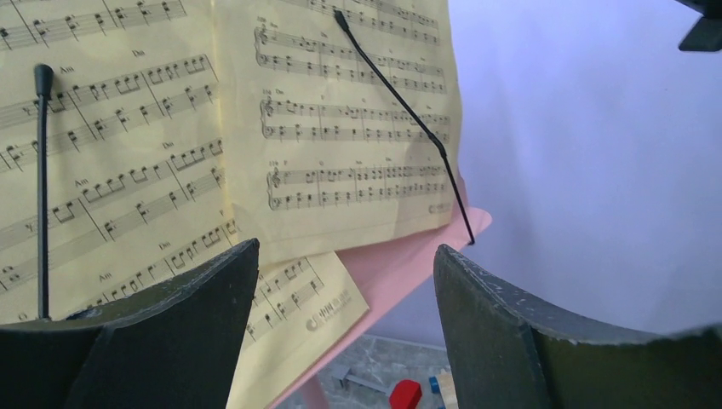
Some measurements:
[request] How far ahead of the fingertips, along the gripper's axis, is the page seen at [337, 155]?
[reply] 97 millimetres
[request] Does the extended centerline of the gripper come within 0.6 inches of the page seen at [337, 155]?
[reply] No
